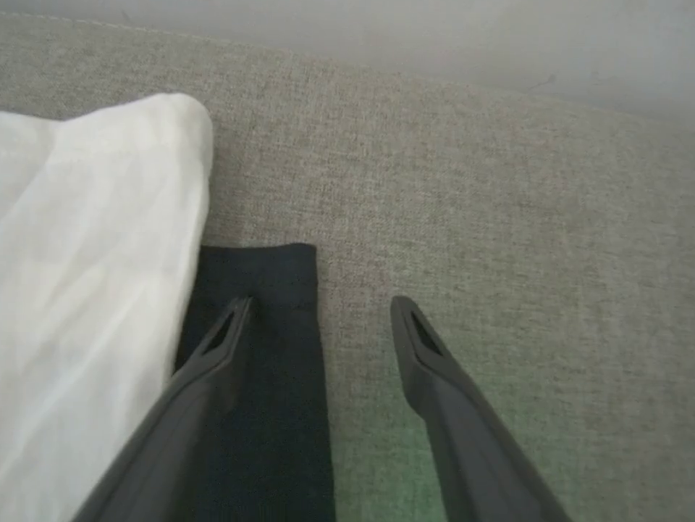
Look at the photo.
From this vantage point, how far off is the point at column 552, row 185?
Answer: ~15.7 cm
How far away from the viewer does the point at column 522, row 84 sit?
Answer: ~26.2 cm
Camera-to-point at column 494, row 449 range?
Answer: ~6.4 cm
I want to know how far the point at column 588, row 83 is from the camera.
Answer: ~25.5 cm
Not the pixel distance, the real one: how far is the point at column 632, row 299 from the point at column 552, row 185?
Answer: ~5.4 cm
